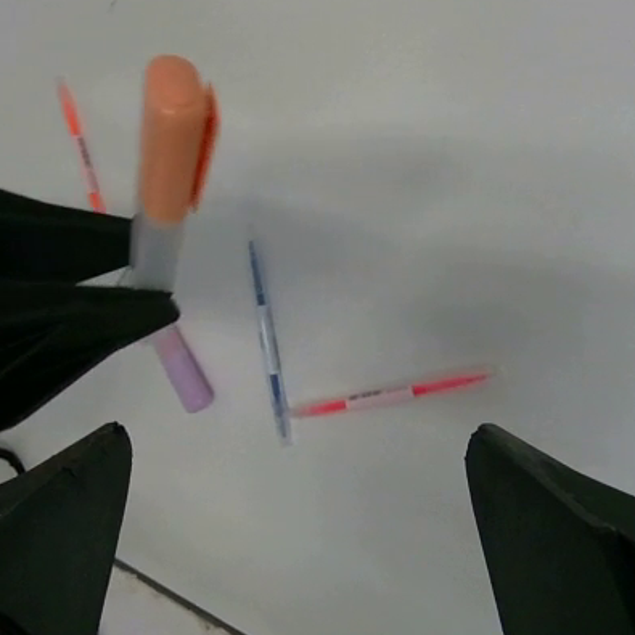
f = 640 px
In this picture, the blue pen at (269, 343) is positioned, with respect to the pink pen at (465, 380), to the left.
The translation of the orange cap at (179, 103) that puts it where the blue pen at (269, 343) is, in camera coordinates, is 0.005 meters right, 0.061 meters down and 0.281 meters forward.
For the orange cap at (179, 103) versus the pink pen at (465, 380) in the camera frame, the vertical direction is up.
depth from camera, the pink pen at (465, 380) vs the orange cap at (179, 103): farther
